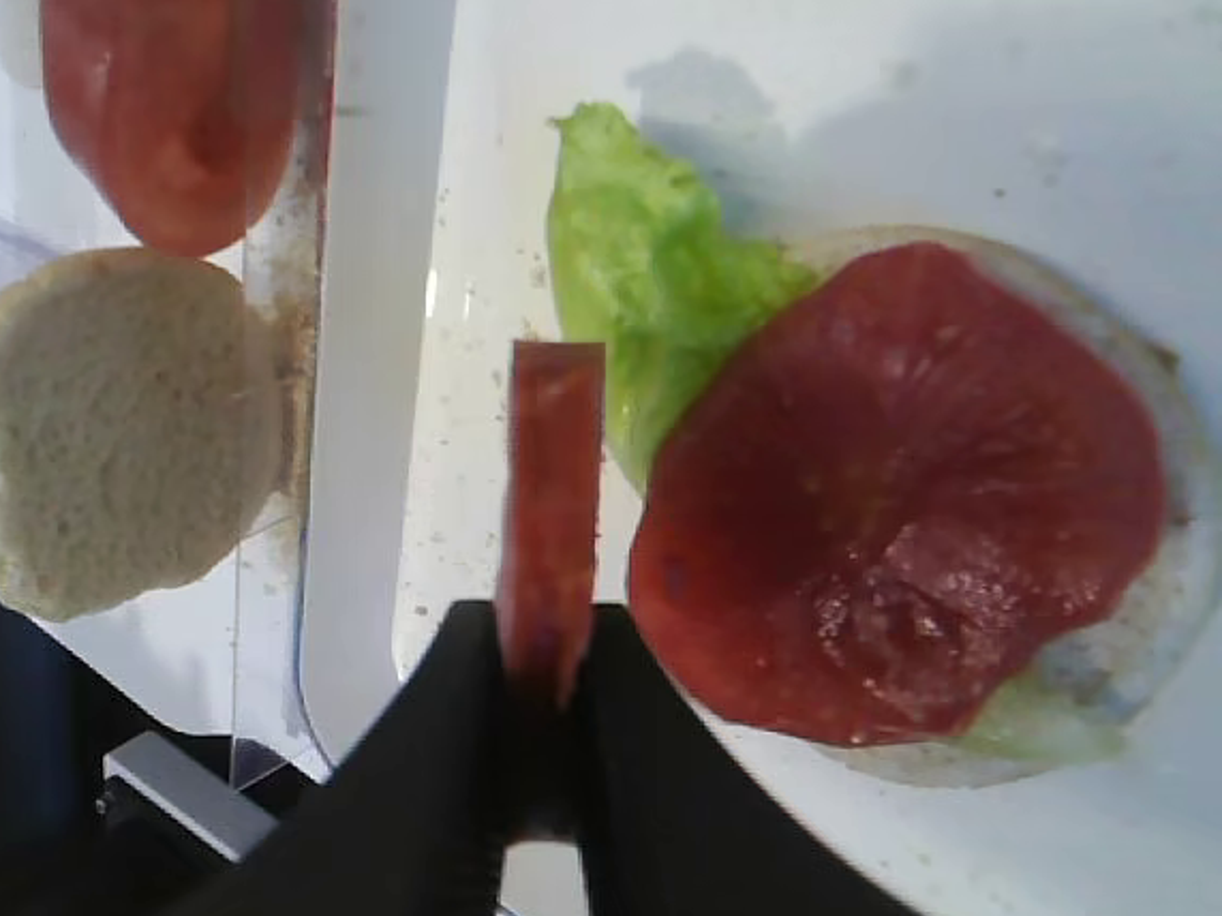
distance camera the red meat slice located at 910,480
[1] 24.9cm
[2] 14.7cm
2
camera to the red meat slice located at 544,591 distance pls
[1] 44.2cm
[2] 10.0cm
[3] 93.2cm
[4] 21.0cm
2
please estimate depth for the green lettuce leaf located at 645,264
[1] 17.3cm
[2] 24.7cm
1
